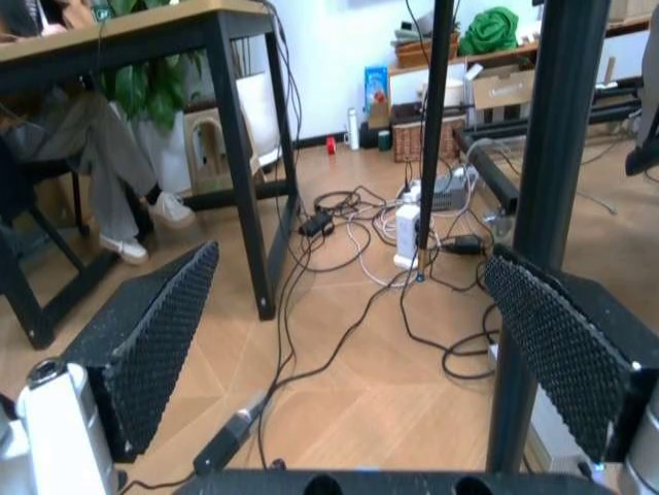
<question>Depth to the spot at pixel (250, 414), please. (Unit: feet) Round it. Number only.</question>
<answer>3</answer>
<question>For the spot at pixel (237, 28) and the spot at pixel (147, 152), whose distance to the camera is larger?</question>
<answer>spot at pixel (147, 152)</answer>
<question>For this image, determine the depth of the spot at pixel (97, 161). (Unit: feet) Round it. Number only.</question>
<answer>5</answer>
<question>what is distance between the spot at pixel (250, 414) and the spot at pixel (634, 135)
(Unit: feet) Round it. Number only.</question>
<answer>7</answer>
